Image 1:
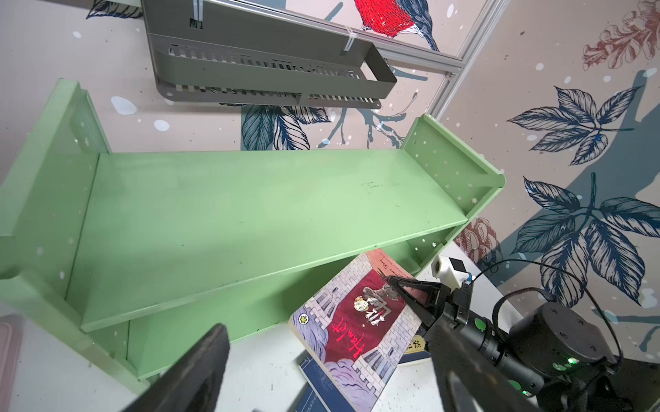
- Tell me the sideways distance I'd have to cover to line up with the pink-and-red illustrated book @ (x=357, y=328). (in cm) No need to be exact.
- right 4 cm
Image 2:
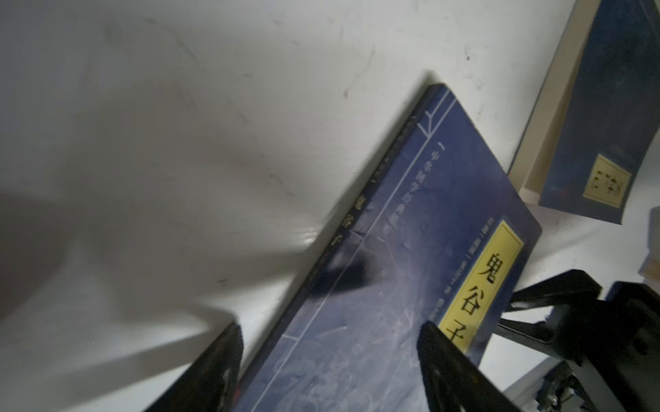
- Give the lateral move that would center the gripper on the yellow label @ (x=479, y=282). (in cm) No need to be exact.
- right 9 cm
